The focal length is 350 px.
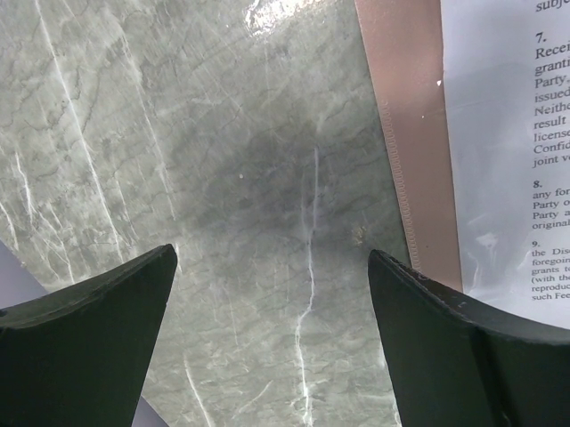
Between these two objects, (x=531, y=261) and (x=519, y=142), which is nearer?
(x=519, y=142)

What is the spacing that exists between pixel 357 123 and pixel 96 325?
0.340 feet

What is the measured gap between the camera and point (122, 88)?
140 millimetres

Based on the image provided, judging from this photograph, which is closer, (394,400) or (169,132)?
(169,132)

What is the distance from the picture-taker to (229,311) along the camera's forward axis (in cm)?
19.2

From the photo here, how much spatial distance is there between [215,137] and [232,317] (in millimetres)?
103

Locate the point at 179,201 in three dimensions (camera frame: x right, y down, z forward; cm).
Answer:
(-4.9, -0.7, 16.2)

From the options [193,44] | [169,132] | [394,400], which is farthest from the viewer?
[394,400]

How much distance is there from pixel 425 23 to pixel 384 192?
5.9 centimetres

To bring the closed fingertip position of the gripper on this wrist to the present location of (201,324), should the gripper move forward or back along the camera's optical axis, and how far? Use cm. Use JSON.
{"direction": "forward", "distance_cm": 5.4}

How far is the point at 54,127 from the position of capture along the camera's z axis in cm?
15.8

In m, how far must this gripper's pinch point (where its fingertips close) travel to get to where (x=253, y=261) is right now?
0.023

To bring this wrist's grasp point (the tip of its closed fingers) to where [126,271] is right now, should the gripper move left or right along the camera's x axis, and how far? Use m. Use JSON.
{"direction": "left", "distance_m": 0.045}

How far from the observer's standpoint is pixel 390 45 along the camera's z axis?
11.1 cm

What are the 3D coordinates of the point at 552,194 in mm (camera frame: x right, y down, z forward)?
(94, -8, 121)

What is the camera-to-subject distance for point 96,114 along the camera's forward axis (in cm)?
14.9

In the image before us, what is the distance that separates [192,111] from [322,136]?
53mm

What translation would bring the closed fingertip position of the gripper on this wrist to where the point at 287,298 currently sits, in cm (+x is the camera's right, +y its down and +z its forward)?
(0.8, 2.4, 2.8)

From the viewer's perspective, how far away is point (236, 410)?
242 mm

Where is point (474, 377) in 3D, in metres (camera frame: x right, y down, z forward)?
(0.037, 0.031, 0.067)

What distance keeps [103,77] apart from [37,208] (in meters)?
0.093

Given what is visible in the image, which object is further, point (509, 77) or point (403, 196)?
point (403, 196)

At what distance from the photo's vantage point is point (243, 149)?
0.464 ft

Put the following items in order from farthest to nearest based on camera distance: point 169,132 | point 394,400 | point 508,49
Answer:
point 394,400 > point 169,132 > point 508,49

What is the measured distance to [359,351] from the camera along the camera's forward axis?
18.4cm

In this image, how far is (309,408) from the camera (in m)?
0.221

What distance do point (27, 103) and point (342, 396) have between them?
224mm
